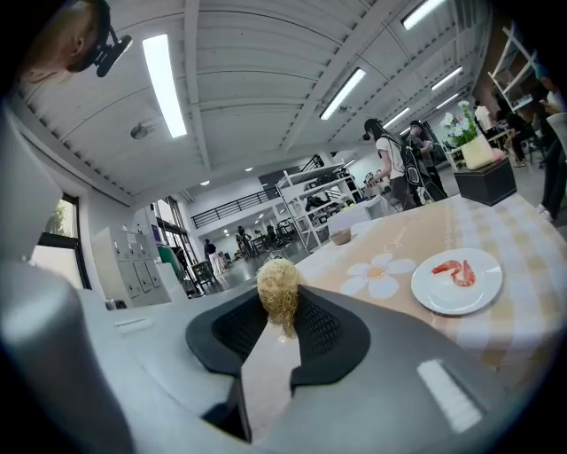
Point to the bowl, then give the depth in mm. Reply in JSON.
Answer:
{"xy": [341, 237], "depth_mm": 570}

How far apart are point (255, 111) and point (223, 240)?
16.119 feet

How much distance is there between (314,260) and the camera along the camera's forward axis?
0.57 m

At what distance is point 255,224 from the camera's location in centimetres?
574.9

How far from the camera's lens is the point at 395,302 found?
16.5 centimetres

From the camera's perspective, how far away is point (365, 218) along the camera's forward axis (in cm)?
165.6

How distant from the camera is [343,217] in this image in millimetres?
2011

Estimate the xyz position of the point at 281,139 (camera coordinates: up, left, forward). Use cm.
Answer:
(198.8, 1.0, 298.8)

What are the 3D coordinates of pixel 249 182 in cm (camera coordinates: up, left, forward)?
(171.2, 143.2, 572.3)

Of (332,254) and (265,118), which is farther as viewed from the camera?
(265,118)

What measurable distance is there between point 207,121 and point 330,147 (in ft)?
12.55

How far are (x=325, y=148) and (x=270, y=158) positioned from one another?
2.02 metres

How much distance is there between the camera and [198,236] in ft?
16.55

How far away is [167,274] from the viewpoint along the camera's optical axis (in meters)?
1.89

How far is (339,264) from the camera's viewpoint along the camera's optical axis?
41.7 centimetres

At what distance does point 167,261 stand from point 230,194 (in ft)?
12.42

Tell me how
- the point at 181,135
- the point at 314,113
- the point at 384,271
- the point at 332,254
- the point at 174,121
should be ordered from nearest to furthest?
the point at 384,271
the point at 332,254
the point at 174,121
the point at 181,135
the point at 314,113

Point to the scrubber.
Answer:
[278,292]

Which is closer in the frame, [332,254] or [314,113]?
[332,254]
